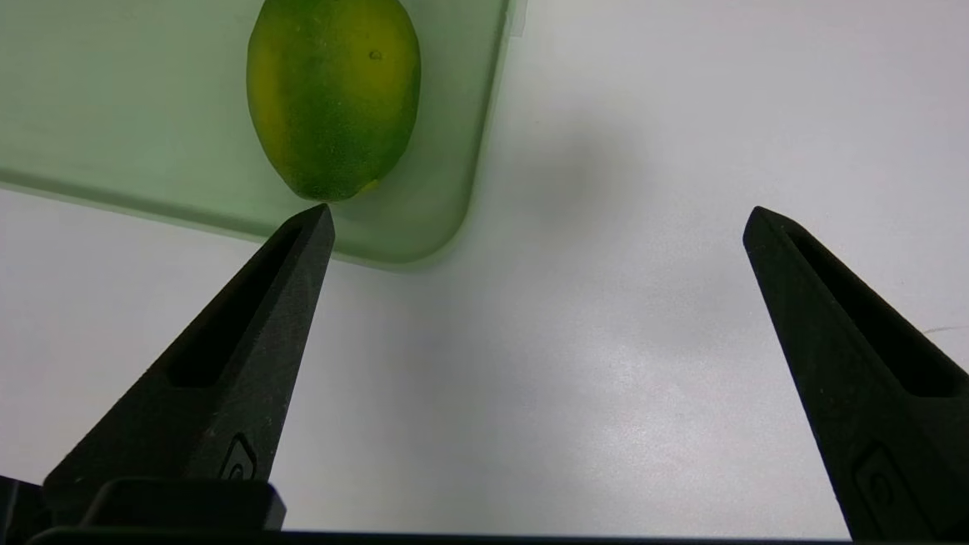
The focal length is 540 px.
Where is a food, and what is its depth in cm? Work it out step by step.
Position in the image: (332, 77)
Edge pixels: (247, 83), (419, 83)
Apparent size = 419 − 247 = 172 px
True size ≈ 5.8 cm
Distance = focal length × true size / apparent size = 540 × 5.8 / 172 = 18.2 cm
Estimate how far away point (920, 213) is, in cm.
22.3
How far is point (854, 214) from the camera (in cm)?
22.5
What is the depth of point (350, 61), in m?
0.177
